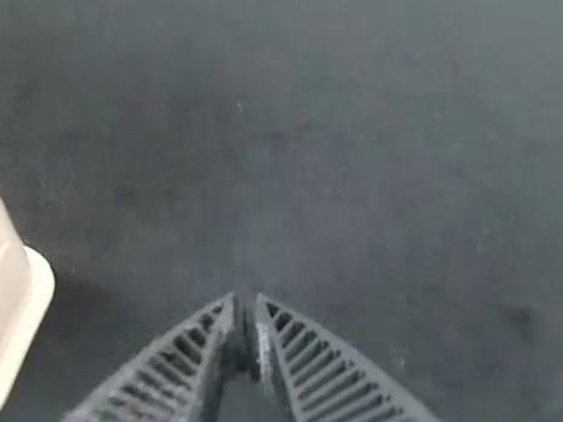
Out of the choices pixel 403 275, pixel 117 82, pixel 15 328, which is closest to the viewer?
pixel 15 328

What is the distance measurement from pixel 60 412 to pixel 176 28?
0.191 metres

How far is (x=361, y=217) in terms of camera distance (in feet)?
0.772

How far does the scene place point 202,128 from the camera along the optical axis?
252mm

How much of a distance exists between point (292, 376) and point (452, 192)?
0.548 feet

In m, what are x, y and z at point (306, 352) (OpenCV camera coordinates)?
(0.005, 0.028, 0.107)

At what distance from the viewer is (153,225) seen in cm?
22.4

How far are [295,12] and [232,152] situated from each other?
9.9cm

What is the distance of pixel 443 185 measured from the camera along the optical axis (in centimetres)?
24.8

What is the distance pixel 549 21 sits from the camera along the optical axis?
31.3cm

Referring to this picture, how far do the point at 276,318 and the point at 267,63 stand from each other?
18.4 cm

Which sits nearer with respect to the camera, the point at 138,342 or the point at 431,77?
the point at 138,342

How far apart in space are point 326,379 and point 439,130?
190 millimetres

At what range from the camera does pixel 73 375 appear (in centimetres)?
19.0

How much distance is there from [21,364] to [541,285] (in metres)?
0.203

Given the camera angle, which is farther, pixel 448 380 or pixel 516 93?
pixel 516 93

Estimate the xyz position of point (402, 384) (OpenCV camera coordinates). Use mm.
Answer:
(44, 64, 200)

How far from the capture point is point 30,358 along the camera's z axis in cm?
19.1

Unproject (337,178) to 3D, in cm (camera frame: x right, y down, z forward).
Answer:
(2.5, -1.5, 24.5)

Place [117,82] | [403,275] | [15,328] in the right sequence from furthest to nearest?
[117,82] > [403,275] > [15,328]

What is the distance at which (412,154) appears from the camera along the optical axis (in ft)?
0.837

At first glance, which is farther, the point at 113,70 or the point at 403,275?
the point at 113,70

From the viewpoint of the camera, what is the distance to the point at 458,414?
0.645ft
